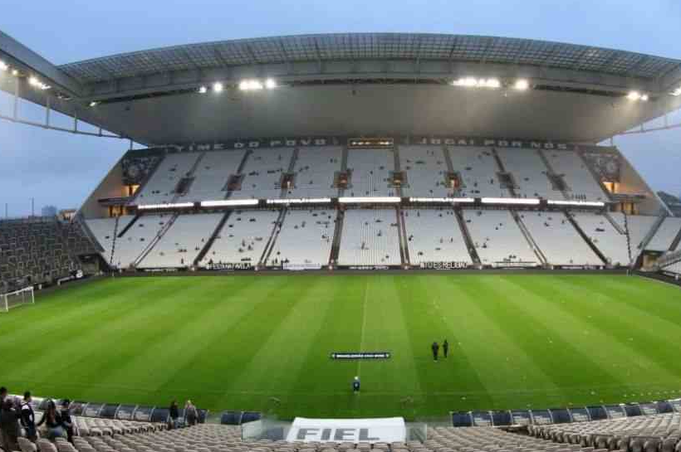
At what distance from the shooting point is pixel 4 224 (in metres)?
54.6

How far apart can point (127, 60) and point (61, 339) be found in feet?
102

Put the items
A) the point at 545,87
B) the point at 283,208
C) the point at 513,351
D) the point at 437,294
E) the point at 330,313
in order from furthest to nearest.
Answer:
the point at 283,208 → the point at 545,87 → the point at 437,294 → the point at 330,313 → the point at 513,351

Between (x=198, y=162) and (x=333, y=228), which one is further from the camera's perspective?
(x=198, y=162)

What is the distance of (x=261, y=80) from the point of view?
173ft

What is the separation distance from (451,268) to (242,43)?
28236mm

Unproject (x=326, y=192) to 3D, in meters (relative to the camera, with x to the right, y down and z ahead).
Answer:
(-1.60, -4.09, 70.42)

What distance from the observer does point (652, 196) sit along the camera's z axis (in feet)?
230

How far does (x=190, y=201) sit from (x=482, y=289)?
4227 centimetres

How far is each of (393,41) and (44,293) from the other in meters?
35.4

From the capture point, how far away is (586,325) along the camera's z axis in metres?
29.3

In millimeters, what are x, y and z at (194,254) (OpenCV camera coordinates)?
(-15703, 3217, 59985)

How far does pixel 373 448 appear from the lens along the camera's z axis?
40.6ft

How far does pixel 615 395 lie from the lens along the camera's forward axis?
19.1 m

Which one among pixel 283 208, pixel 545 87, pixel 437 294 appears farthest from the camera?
pixel 283 208

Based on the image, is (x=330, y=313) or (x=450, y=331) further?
(x=330, y=313)

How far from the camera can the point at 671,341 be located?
1022 inches

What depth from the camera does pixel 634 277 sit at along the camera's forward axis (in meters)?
48.9

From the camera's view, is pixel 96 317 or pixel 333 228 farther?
pixel 333 228

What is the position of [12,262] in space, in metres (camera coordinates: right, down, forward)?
(-27.52, 3.23, 47.26)

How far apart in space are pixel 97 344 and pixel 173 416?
1244cm

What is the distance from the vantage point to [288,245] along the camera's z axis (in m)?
60.6

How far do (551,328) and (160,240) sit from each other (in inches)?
1873
